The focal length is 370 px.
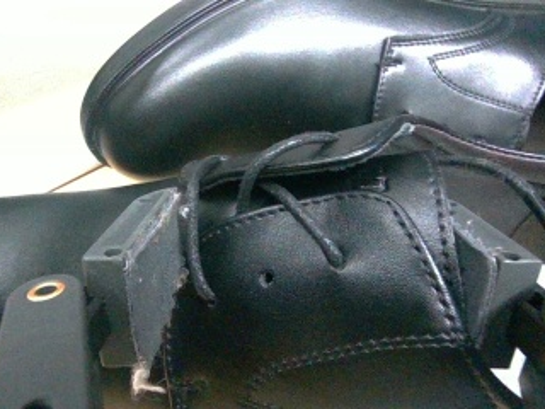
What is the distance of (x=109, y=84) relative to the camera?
0.160m

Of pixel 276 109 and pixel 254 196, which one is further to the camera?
pixel 276 109

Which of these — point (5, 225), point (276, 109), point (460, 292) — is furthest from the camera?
point (276, 109)

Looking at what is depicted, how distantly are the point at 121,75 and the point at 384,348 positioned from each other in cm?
14.8

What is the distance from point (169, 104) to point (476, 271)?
0.132 metres

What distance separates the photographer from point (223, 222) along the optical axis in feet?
0.289

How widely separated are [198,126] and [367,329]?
0.384ft

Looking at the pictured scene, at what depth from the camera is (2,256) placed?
103mm

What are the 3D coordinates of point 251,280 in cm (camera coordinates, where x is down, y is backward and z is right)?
(1.7, -8.4, -0.5)

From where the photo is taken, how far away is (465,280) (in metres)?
0.076

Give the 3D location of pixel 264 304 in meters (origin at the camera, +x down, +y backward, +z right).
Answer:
(0.022, -0.083, -0.002)

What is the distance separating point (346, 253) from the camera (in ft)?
0.264

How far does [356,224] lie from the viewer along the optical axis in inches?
3.21

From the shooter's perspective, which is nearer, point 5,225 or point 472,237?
point 472,237

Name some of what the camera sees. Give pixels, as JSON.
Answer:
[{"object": "black lace", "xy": [312, 229]}]

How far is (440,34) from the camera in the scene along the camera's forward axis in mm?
147

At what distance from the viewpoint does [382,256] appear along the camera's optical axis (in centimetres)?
7.8
